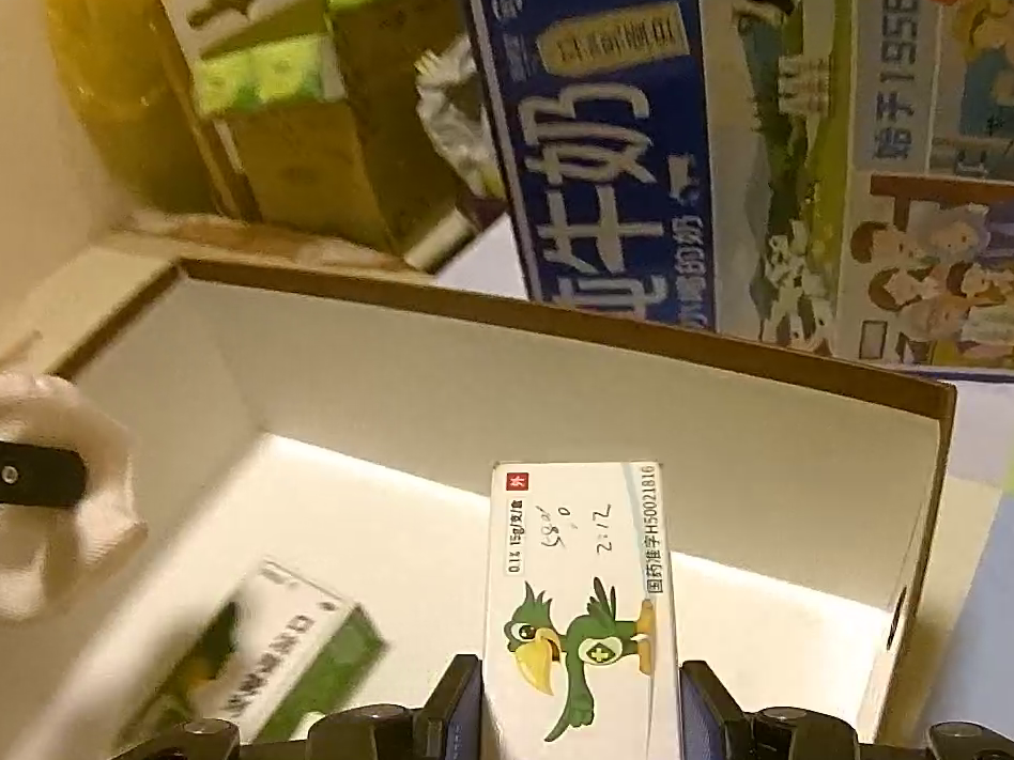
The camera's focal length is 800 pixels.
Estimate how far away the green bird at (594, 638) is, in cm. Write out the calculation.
True span: about 2.5 cm
Endpoints: (519, 670), (652, 615)
Apparent span = sqrt((652 - 519)^2 + (670 - 615)^2) = 144 px
Depth = focal length * true span / apparent span = 800 * 2.5 / 144 = 13.9 cm
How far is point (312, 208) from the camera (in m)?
1.150
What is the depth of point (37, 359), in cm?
110.7
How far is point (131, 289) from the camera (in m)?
1.199
